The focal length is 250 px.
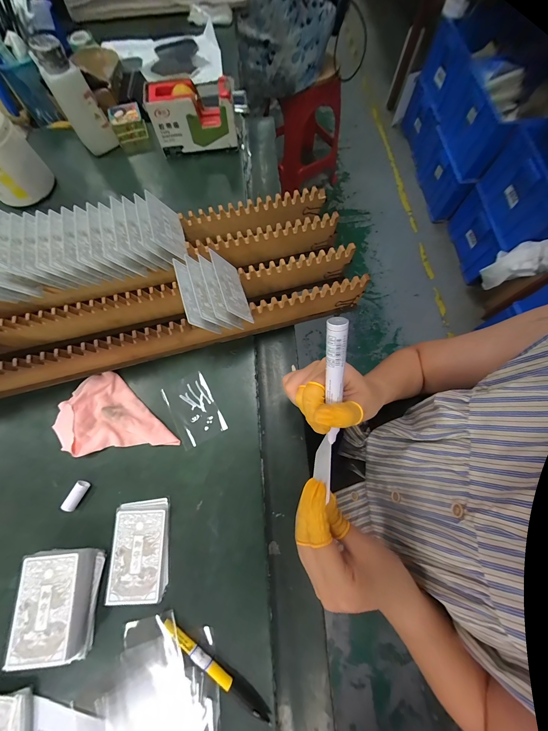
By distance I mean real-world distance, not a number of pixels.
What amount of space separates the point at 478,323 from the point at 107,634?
1.490 meters

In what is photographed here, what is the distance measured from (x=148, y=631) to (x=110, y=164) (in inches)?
27.03

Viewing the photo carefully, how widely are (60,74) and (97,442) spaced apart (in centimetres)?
52.4

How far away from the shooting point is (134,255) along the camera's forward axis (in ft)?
0.973

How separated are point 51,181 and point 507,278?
1.478 m

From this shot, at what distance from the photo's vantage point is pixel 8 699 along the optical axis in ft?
0.785

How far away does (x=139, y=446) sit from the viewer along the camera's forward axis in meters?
0.307

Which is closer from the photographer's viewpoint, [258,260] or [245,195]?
[258,260]

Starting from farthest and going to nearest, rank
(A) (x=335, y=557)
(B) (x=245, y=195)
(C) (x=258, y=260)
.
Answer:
(B) (x=245, y=195), (C) (x=258, y=260), (A) (x=335, y=557)

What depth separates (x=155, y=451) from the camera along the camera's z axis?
307 mm

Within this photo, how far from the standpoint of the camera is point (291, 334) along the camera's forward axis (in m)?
0.368

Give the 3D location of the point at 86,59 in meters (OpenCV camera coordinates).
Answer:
(-0.355, -0.577, 0.476)

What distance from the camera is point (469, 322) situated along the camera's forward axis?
1.153 m

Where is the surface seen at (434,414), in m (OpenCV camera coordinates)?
(0.179, 0.054, 0.281)

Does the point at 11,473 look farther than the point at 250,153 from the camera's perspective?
No

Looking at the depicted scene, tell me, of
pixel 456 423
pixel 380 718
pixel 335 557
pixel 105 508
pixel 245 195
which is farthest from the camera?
pixel 380 718

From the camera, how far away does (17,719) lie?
0.236m

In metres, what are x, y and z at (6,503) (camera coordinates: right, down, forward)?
(-0.311, 0.160, 0.293)

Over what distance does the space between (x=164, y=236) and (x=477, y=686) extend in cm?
56.3

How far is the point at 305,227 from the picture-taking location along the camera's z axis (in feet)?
1.165

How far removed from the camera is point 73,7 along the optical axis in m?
0.598

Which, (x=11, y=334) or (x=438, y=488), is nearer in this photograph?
(x=438, y=488)

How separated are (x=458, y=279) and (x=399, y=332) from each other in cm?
39.7
